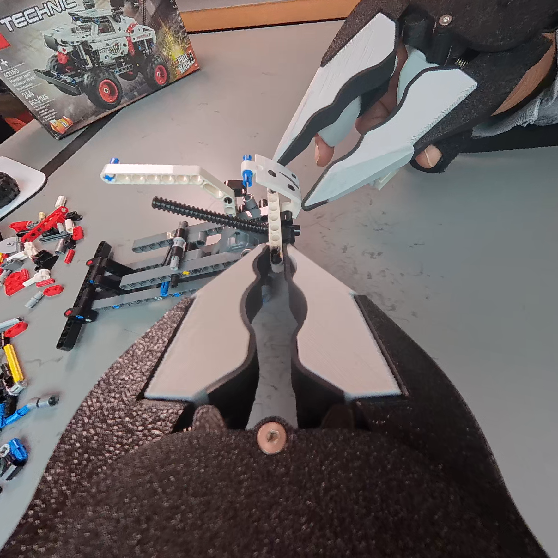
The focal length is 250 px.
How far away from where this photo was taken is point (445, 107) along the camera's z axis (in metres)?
0.126

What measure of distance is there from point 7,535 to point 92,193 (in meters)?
0.306

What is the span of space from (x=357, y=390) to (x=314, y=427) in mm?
105

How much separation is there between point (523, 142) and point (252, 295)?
30.1 centimetres

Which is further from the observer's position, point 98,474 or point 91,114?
point 91,114

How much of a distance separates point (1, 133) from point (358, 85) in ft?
7.643

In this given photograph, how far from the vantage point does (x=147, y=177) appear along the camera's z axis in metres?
0.144

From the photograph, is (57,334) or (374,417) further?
(57,334)

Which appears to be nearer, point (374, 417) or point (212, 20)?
point (374, 417)

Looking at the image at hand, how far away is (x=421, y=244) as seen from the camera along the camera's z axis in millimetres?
201

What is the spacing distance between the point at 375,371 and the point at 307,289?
0.041 m

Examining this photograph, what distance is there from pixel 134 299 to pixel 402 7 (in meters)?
0.253

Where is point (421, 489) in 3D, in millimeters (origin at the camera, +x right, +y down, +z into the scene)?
(25, 37, 45)

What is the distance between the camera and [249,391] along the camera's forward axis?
73mm

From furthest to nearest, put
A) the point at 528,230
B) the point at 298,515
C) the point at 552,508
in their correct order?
1. the point at 528,230
2. the point at 552,508
3. the point at 298,515

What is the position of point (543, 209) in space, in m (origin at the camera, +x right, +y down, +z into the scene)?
(0.210, -0.055, 0.198)

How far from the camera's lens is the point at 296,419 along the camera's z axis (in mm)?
155

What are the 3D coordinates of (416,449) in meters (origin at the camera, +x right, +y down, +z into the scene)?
(0.029, 0.036, 0.054)

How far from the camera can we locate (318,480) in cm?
4.6

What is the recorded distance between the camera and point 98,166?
34.1 cm

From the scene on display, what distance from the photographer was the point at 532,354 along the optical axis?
0.495 ft

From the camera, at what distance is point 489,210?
20.6 centimetres

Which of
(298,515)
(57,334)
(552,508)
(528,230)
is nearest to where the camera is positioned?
(298,515)
